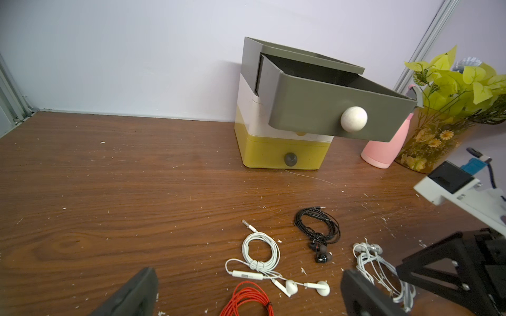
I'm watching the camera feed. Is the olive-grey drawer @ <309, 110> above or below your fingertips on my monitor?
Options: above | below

above

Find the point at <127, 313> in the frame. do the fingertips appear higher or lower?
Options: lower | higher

higher

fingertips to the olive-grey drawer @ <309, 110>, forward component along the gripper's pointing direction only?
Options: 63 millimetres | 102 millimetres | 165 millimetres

165 millimetres

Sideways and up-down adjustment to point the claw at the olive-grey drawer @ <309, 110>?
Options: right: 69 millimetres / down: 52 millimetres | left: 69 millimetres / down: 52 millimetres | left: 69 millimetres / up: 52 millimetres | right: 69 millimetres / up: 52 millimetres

right: 69 millimetres / up: 52 millimetres

